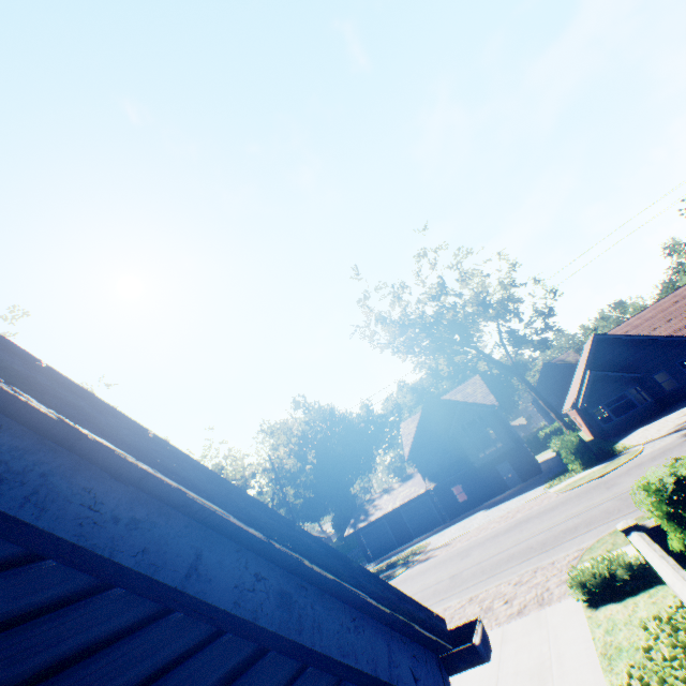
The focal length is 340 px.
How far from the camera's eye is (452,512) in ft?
111

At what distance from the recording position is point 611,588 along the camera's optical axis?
8.09 metres

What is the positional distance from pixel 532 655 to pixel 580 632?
116cm

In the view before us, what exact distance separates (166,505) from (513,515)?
82.3 feet

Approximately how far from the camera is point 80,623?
109 centimetres

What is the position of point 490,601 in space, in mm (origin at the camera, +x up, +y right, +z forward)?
(-8461, 4817, 11211)

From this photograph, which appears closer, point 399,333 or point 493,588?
point 493,588

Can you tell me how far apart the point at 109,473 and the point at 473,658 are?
6.34 ft

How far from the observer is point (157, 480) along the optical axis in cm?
105

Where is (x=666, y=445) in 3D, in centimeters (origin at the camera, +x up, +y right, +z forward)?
(-526, 1661, 1762)

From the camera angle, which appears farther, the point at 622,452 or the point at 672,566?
the point at 622,452

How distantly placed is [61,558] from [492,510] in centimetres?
3129

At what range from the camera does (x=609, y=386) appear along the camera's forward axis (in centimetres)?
2933

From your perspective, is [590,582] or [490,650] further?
[590,582]

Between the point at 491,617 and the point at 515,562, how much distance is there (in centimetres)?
411

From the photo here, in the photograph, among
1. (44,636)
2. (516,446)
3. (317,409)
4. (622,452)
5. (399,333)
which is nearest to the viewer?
(44,636)

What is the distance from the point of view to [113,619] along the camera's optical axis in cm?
116

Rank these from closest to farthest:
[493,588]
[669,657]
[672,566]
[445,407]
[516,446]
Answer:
[669,657]
[672,566]
[493,588]
[516,446]
[445,407]

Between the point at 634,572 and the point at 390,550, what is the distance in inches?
1273

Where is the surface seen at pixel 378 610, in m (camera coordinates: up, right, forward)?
(-1.18, 0.16, 1.51)

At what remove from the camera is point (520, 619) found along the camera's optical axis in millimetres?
9328

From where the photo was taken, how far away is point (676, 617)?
638 cm

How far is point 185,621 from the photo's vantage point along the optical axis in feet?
4.36
